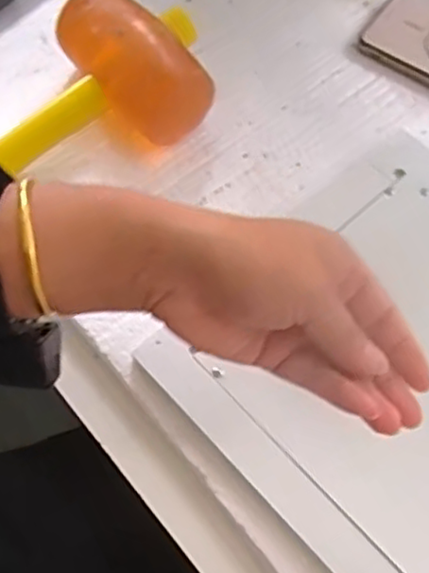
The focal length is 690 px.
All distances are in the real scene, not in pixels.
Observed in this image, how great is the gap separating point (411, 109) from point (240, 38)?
14.8cm

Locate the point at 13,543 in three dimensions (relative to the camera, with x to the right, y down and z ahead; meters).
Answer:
(-0.129, 0.164, 0.429)

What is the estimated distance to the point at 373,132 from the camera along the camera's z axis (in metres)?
0.519

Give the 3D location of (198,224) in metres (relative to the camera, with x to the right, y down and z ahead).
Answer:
(-0.007, -0.026, 0.298)

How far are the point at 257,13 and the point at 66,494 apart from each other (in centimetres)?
40.7

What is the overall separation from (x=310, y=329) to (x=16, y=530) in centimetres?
25.3

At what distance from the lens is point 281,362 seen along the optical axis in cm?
33.1

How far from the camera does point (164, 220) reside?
297mm

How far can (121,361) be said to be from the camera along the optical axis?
1.440 feet

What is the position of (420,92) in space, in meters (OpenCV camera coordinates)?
(0.157, -0.148, 0.539)

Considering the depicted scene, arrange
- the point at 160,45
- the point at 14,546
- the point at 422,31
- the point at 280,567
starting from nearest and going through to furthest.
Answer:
the point at 280,567, the point at 14,546, the point at 160,45, the point at 422,31

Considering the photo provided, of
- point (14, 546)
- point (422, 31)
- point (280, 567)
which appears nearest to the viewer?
point (280, 567)

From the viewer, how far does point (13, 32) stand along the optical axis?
0.559 meters

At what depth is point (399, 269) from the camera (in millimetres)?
477

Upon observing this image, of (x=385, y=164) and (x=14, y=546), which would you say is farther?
(x=385, y=164)

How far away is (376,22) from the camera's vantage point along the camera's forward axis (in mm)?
561

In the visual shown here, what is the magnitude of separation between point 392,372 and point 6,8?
442 mm

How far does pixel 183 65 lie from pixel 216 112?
2.37 inches

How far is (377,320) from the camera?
0.337 meters

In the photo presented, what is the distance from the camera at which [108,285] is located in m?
0.312

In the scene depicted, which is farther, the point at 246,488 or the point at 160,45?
the point at 160,45

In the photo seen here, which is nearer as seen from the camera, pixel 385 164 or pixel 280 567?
pixel 280 567

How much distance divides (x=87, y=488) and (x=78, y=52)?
0.305m
